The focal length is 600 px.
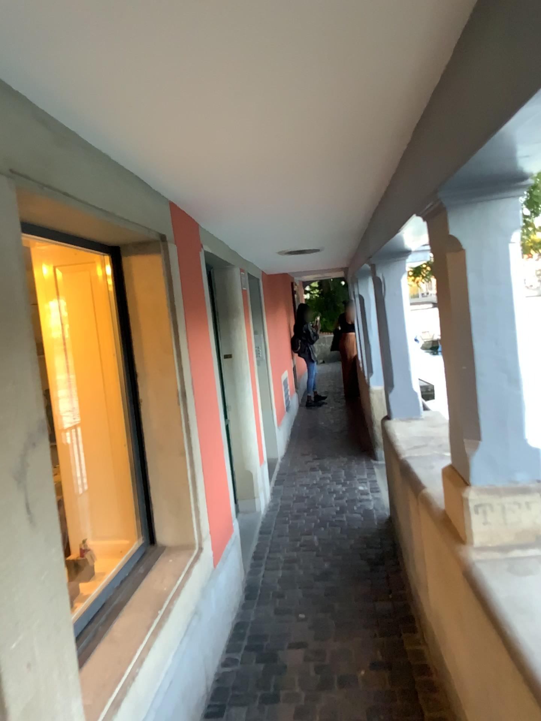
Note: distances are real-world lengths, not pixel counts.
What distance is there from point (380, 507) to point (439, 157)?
336 centimetres

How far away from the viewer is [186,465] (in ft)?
8.83

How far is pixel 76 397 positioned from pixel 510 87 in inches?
89.5

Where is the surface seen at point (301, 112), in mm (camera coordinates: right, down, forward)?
(95, -707, 1756)

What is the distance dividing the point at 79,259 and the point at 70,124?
3.68 ft

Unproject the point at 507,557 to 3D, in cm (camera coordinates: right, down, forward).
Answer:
(70, 61, 177)

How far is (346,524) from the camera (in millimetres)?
4215

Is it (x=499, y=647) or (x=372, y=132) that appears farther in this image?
(x=372, y=132)

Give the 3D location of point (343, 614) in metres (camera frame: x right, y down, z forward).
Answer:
(0.37, 1.30, 2.95)

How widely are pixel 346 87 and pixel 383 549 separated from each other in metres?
2.94

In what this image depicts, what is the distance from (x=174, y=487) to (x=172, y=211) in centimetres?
125

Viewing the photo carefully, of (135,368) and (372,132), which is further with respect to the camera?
(135,368)

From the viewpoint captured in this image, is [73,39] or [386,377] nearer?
[73,39]

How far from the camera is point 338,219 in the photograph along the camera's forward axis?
3559 mm

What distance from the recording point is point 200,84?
149 centimetres

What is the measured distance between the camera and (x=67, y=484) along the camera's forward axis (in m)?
2.82

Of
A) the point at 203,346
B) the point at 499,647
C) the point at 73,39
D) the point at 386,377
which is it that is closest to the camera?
the point at 73,39

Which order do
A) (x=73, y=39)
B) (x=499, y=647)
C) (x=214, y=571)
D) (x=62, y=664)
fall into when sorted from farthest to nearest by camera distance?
(x=214, y=571) > (x=499, y=647) > (x=62, y=664) > (x=73, y=39)

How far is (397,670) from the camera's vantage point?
2455 millimetres

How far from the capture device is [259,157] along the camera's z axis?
7.07 ft

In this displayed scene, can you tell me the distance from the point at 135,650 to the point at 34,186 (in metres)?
1.40

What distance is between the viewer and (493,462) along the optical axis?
75.7 inches

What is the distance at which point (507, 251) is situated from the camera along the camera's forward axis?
6.07 ft
